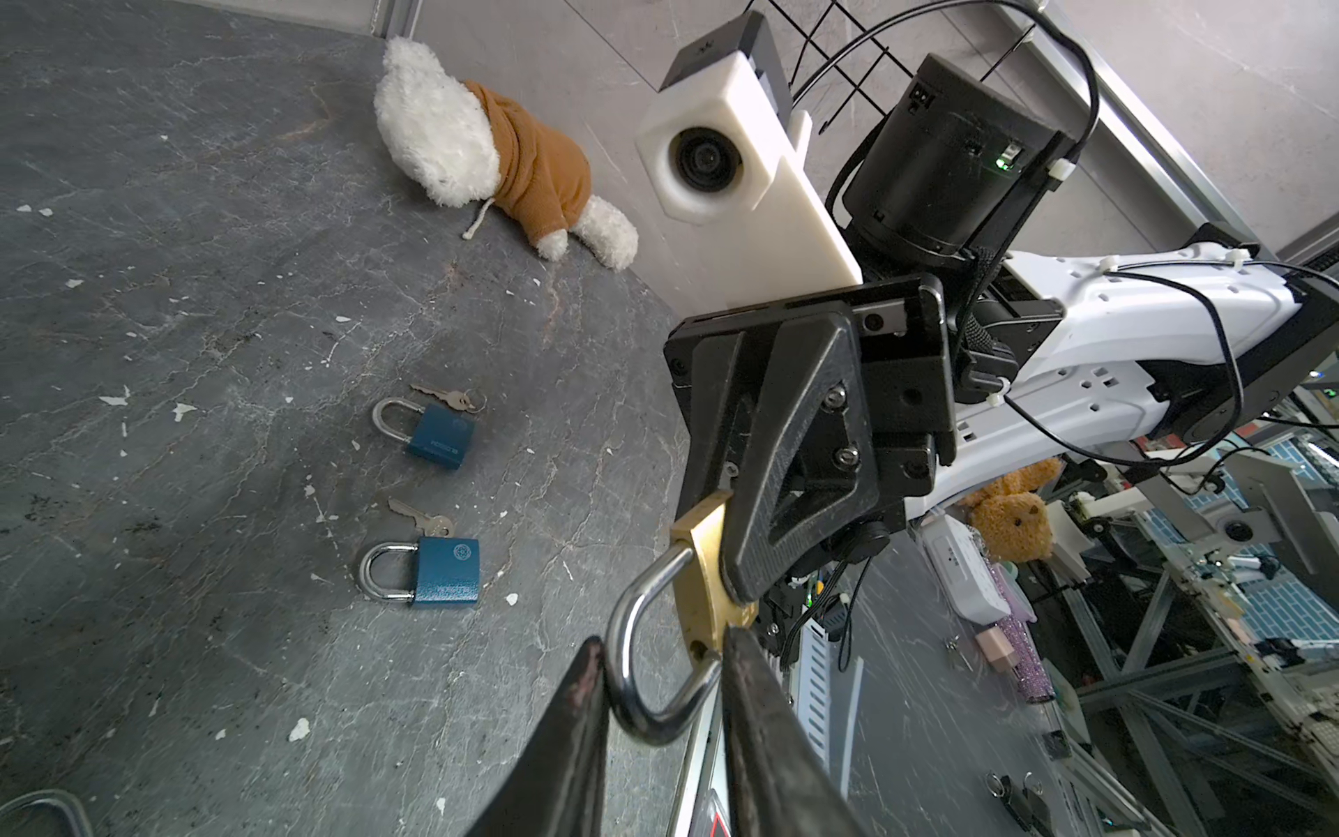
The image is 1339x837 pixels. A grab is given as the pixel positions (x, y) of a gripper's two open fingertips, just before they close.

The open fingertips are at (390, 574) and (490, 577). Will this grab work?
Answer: Yes

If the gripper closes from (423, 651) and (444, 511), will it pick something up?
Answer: Yes

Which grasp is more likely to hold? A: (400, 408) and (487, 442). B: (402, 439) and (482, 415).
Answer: A

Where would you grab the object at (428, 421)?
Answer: [[399, 423], [479, 458]]

